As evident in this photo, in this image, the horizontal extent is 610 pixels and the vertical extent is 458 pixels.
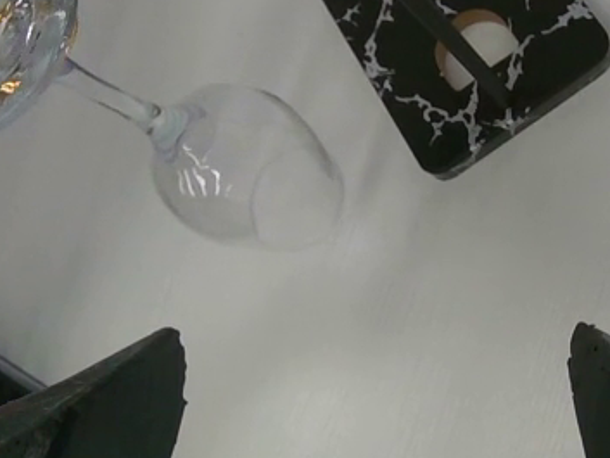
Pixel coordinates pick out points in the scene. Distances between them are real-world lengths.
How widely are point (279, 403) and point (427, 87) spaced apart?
24.2 cm

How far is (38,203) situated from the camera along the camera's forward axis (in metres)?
0.655

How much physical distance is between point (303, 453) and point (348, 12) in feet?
1.017

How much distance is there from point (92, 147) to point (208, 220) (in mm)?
352

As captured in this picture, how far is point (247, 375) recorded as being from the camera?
0.501 metres

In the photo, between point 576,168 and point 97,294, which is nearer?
point 576,168

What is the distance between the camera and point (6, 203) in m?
0.680

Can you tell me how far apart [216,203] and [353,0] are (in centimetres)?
24.3

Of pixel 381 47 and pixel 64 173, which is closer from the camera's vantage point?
pixel 381 47

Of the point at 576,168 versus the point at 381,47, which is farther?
the point at 381,47

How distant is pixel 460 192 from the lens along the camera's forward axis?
435 millimetres

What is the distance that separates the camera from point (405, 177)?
458 mm

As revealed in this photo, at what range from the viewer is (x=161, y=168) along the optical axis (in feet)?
0.996

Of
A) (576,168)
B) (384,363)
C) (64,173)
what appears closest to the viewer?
(576,168)

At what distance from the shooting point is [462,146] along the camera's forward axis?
421 mm

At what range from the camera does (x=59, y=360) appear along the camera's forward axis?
60.8cm

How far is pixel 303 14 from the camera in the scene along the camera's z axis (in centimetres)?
52.6

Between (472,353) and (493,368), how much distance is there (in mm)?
16

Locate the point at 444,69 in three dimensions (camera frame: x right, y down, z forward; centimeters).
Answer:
(9.2, -10.4, 43.9)

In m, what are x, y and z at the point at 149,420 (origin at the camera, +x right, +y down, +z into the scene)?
(-0.028, 0.036, 0.129)

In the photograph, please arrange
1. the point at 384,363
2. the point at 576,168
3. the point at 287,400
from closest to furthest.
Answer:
1. the point at 576,168
2. the point at 384,363
3. the point at 287,400

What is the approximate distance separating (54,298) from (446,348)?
0.367m

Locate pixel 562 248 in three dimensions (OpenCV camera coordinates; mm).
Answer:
(156, 11, 394)
